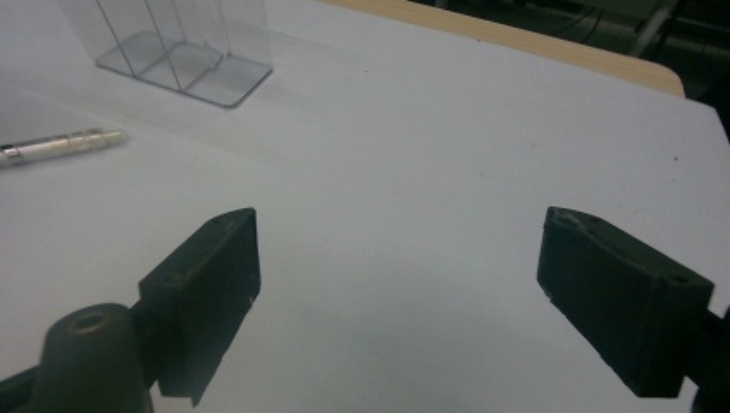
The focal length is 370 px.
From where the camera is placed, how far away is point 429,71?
30.3 cm

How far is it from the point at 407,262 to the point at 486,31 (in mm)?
312

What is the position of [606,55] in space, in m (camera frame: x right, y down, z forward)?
(0.251, -0.156, 0.382)

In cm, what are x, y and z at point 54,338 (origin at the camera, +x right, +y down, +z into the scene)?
(-4.6, 2.0, 5.6)

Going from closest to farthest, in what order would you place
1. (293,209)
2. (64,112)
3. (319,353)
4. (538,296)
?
(319,353) < (538,296) < (293,209) < (64,112)

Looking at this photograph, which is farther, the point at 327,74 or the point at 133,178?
the point at 327,74

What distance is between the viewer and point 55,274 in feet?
0.584

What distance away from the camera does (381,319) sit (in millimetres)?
176

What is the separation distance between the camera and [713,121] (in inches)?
11.29

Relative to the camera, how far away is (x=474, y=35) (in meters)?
0.387

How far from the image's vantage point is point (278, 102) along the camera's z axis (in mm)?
267

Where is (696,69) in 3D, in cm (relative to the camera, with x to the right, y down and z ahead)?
(136.3, -56.2, 151.9)

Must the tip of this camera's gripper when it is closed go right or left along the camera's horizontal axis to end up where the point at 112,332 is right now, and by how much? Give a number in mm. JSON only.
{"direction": "left", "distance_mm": 47}

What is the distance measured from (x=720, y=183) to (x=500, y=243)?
17.0 centimetres

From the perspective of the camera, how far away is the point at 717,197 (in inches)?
9.38

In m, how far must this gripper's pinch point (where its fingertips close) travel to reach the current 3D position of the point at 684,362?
0.070

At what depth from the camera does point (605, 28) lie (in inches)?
64.70

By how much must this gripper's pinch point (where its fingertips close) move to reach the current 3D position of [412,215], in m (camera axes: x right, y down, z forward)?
(0.019, -0.003, 0.101)

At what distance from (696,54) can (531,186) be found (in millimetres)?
2010

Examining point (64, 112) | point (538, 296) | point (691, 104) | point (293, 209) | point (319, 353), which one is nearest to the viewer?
point (319, 353)

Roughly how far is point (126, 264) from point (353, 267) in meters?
0.113

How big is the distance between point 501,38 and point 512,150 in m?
0.196

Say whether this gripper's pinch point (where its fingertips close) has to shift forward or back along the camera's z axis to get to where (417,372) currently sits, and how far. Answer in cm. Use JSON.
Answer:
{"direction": "forward", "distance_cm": 5.0}

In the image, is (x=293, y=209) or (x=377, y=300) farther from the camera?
(x=293, y=209)

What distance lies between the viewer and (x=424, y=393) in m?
0.158

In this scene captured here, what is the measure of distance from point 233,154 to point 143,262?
3.27 inches
